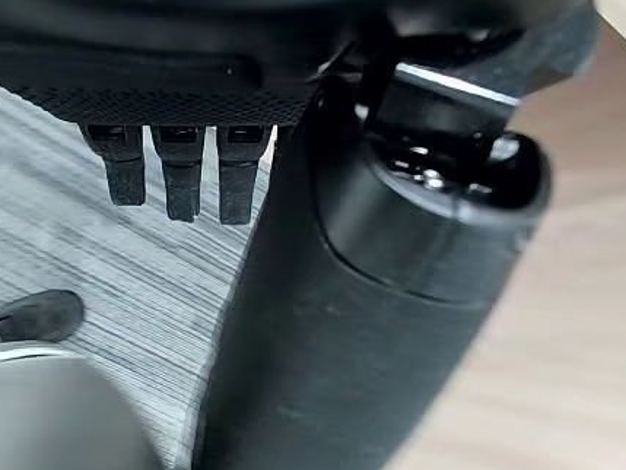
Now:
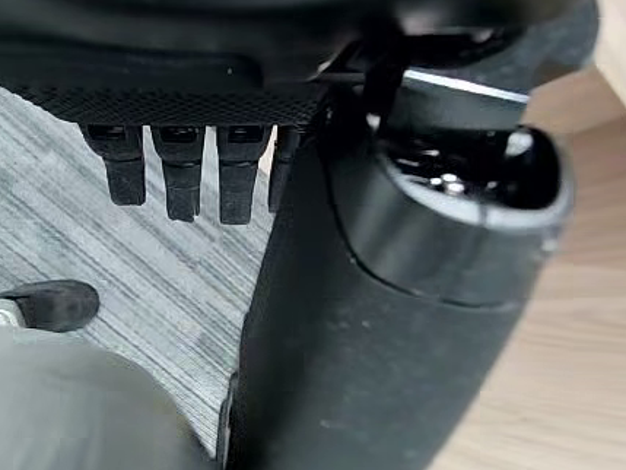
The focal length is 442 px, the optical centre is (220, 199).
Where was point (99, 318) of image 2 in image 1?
[89, 322]
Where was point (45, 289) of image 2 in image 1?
[25, 305]
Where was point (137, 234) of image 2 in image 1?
[113, 231]
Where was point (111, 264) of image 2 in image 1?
[91, 267]
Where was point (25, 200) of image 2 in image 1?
out of view
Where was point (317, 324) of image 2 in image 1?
on the gripper
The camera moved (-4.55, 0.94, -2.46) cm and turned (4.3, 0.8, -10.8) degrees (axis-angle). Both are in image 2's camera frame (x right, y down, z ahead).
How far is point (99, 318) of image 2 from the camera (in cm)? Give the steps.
Match in image 1: (89, 322)
Lens distortion: small
Corrected for the turn = (89, 322) rotated by (-4.3, -0.8, 10.8) degrees = (55, 331)
Parallax in x = 55 - 99 = -44 px
Pixels from centre = 55 - 220 = -165 px
Depth = (focal length * move right - pixels from centre * move ahead) / parallax = (442 * (-4.55) - (-165) * (-2.46)) / (-44) = (-2011.1 - 405.9) / (-44) = -2417 / (-44) = 54.9 cm
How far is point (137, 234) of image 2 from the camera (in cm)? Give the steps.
Match in image 1: (113, 231)
Lens distortion: small
Corrected for the turn = (113, 231) rotated by (-4.3, -0.8, 10.8) degrees = (98, 243)
Parallax in x = 98 - 137 = -39 px
Pixels from centre = 98 - 220 = -122 px
Depth = (focal length * move right - pixels from centre * move ahead) / parallax = (442 * (-4.55) - (-122) * (-2.46)) / (-39) = (-2011.1 - 300.12) / (-39) = -2311.22 / (-39) = 59.3 cm
